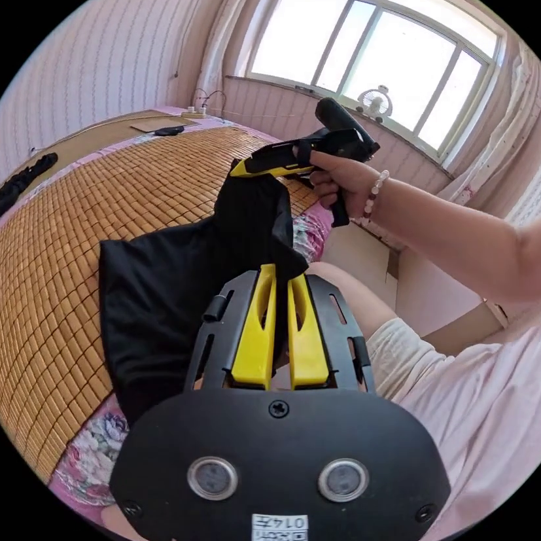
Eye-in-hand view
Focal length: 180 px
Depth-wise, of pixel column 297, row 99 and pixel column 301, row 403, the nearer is pixel column 301, row 403.
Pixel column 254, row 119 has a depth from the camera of 142.0 centimeters.
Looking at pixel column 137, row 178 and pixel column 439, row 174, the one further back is pixel column 439, row 174.
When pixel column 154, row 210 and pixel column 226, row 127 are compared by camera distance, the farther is pixel column 226, row 127.
